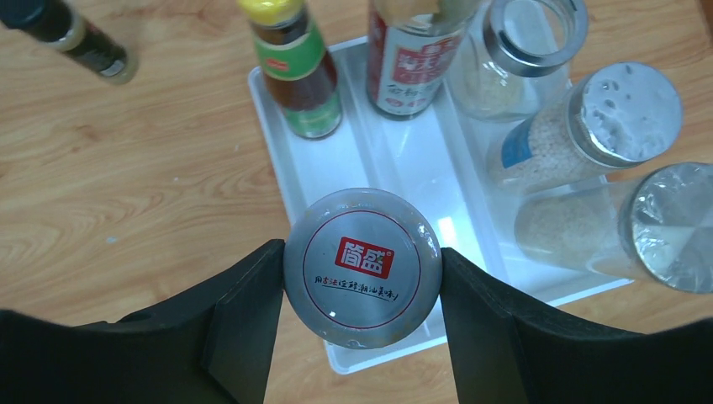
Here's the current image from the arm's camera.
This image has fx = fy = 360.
distance camera to point (307, 223):
13.6 cm
distance from camera to point (107, 93):
35.1 cm
distance camera to point (398, 290):
13.4 cm
